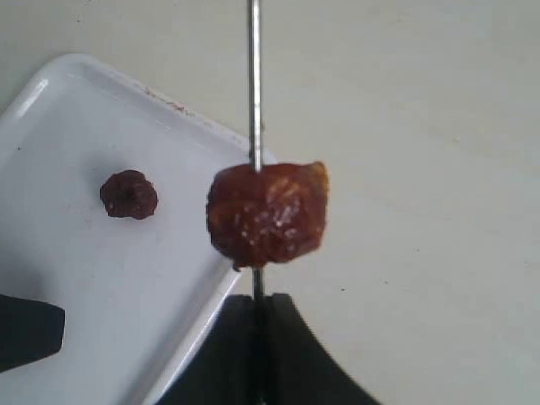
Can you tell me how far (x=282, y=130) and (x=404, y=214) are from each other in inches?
3.15

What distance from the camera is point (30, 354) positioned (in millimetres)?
205

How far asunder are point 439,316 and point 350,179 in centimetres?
7.8

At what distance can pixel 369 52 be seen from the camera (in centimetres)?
28.0

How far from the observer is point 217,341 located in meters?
0.094

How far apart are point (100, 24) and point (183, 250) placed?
0.571 feet

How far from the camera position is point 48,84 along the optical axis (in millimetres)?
314

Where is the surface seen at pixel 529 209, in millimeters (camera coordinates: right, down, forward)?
(120, 3, 237)

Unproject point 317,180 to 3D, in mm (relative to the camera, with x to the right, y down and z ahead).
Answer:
(10, -5, 104)

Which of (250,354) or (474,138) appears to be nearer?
(250,354)

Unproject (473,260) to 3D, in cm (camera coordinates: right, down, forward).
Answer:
(9.4, 2.7, 23.4)

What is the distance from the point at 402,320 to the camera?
9.11 inches

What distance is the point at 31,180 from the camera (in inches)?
11.66

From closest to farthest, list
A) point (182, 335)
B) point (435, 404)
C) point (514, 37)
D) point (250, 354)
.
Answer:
point (250, 354), point (435, 404), point (182, 335), point (514, 37)

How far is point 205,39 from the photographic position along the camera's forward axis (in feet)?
1.004

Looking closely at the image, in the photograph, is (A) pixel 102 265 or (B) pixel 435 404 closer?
(B) pixel 435 404

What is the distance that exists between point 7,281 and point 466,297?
0.243 m

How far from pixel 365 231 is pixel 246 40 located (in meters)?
0.139

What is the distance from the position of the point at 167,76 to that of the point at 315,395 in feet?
0.856

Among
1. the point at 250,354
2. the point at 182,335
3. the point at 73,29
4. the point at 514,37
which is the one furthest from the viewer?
the point at 73,29

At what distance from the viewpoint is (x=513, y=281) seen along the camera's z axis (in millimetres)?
228

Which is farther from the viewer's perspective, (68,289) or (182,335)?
(68,289)

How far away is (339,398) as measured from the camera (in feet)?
0.245
